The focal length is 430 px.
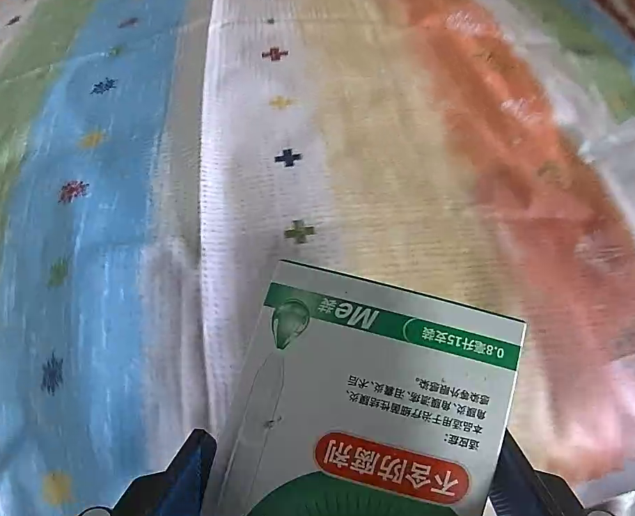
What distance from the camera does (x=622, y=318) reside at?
0.722ft

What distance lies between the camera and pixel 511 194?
262mm

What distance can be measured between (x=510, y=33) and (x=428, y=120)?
209mm

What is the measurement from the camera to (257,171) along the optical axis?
0.838 ft

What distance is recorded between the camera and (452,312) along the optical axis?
0.344 feet

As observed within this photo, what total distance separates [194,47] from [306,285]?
0.302 metres

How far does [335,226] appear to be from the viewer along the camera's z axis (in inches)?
9.33

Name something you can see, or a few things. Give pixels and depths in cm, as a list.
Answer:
- striped bedspread (97, 181): 25.1 cm

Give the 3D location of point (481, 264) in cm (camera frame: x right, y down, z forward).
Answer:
(9.2, 0.2, 22.9)

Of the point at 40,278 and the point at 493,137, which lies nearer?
the point at 40,278

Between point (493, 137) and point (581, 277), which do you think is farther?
point (493, 137)

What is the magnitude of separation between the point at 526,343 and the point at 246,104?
0.236 m

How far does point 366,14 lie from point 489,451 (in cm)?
39.4

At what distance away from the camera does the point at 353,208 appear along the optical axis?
244 millimetres

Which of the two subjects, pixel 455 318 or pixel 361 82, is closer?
pixel 455 318

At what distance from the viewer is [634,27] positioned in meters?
0.494

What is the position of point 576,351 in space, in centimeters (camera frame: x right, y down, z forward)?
(14.7, 4.8, 20.6)

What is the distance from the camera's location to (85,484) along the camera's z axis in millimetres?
161
